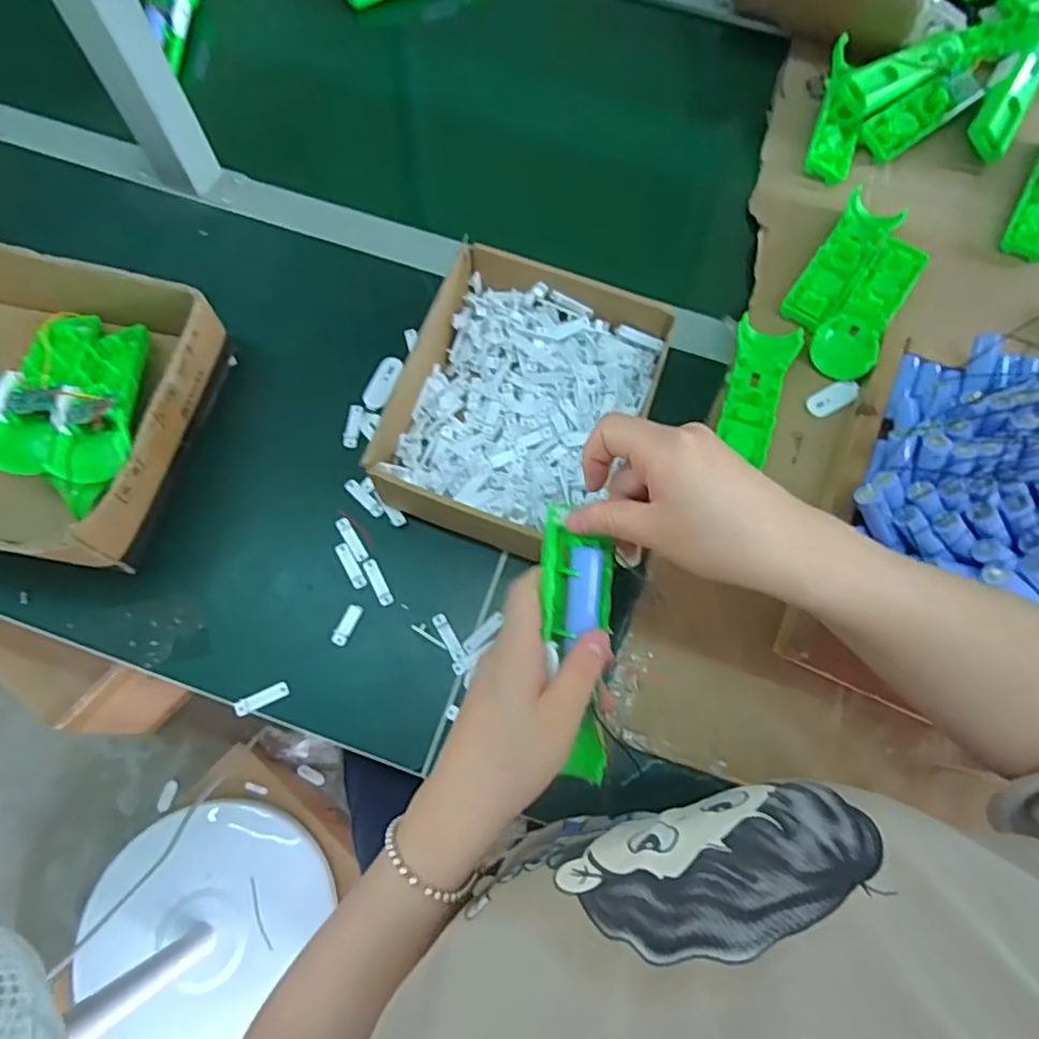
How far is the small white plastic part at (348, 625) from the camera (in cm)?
47.4
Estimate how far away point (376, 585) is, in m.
0.483
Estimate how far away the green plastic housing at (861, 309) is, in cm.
55.8
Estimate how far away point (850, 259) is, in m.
0.568
